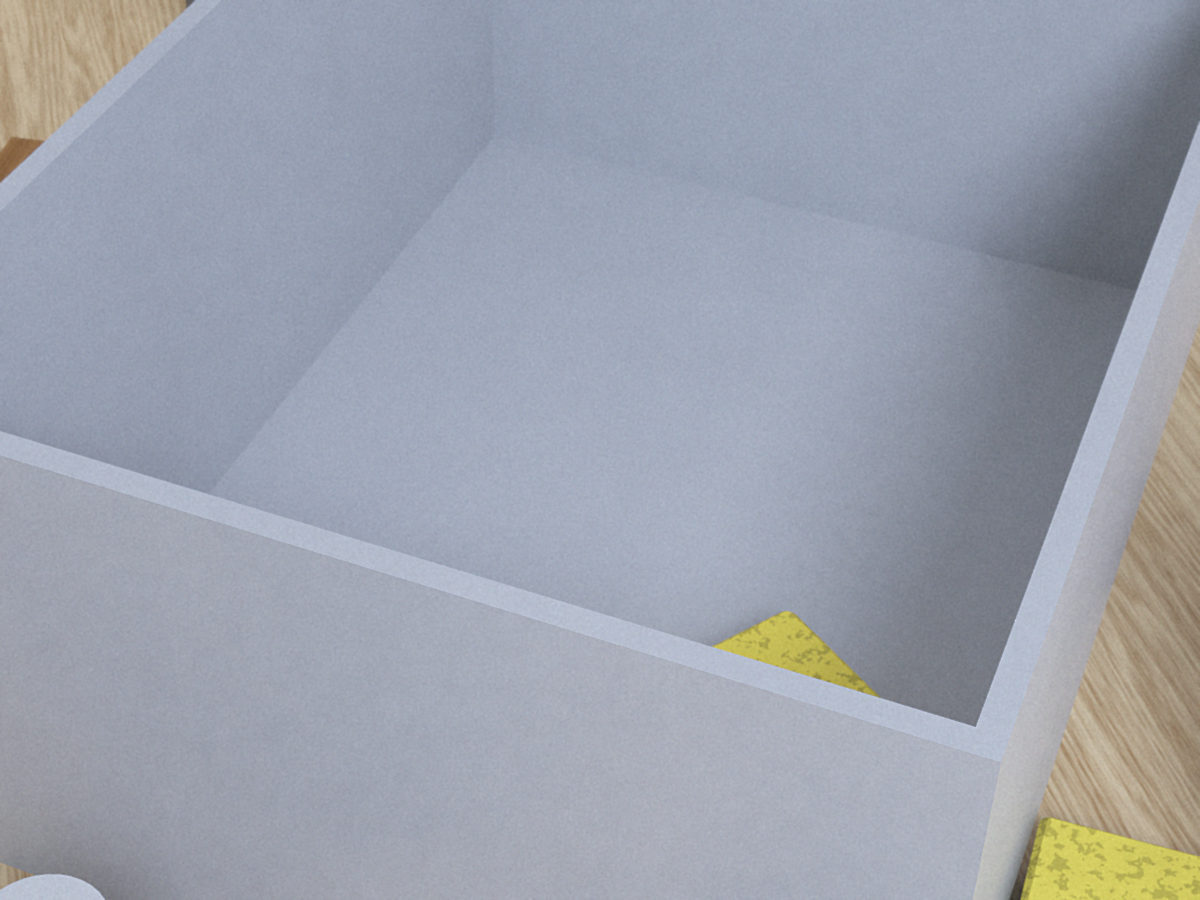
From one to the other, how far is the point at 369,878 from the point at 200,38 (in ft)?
0.849

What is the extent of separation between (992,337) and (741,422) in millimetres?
107

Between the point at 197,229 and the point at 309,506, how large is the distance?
0.107m

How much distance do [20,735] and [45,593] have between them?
0.211 ft

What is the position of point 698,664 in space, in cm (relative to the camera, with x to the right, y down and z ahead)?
(2.1, 4.5, 46.4)

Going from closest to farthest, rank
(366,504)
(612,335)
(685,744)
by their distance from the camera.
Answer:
(685,744) < (366,504) < (612,335)

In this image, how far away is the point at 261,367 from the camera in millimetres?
758

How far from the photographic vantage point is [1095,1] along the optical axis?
76.7 cm

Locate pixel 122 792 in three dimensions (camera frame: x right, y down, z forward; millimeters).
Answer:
(-127, 91, 583)

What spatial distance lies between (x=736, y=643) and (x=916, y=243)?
256mm

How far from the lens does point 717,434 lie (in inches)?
30.37

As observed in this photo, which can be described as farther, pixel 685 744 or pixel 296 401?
pixel 296 401

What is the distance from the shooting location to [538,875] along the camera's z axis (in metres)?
0.533

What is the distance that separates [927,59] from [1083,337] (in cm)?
11.8

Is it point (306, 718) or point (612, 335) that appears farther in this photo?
point (612, 335)

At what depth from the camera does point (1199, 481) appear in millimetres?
761

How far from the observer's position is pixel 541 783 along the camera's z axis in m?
0.510

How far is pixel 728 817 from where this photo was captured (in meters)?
0.491

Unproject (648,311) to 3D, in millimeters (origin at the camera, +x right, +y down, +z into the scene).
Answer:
(18, -52, 823)

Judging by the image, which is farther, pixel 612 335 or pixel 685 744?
pixel 612 335

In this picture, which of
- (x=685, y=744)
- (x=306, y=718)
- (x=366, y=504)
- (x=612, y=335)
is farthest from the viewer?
(x=612, y=335)

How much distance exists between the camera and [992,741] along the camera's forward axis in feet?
1.474

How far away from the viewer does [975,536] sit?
28.92 inches
